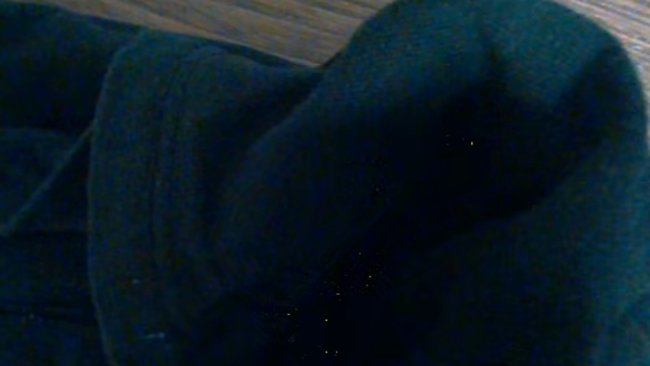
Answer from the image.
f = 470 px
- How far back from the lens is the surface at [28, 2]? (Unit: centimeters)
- About 9.4 centimeters.
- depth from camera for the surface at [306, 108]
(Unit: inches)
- About 3.5 inches.
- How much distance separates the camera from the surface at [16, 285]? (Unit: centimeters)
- About 9.3 centimeters.
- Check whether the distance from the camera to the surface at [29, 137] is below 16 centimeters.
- Yes.
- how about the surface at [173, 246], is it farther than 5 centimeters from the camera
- Yes.
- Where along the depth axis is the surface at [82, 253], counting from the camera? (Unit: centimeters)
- About 9.3 centimeters.
